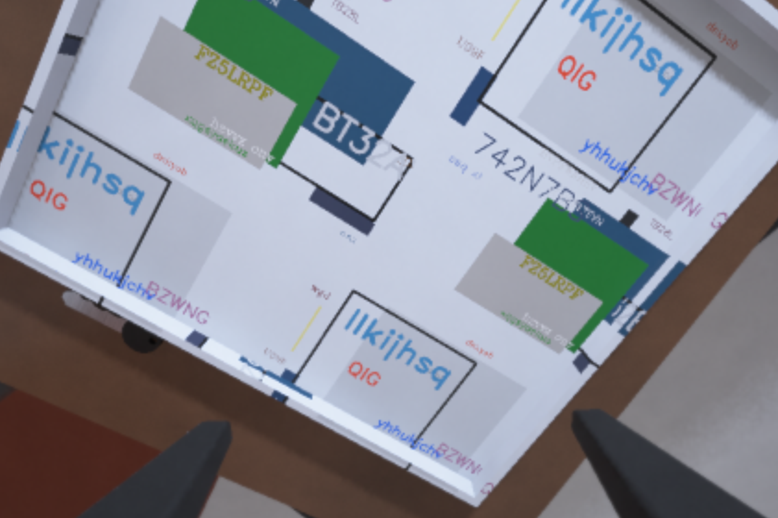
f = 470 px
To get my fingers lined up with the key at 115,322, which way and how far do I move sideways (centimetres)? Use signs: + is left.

13.5

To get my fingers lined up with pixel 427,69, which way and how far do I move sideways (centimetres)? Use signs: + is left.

-1.3

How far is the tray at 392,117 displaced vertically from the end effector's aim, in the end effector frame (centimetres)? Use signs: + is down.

-7.4

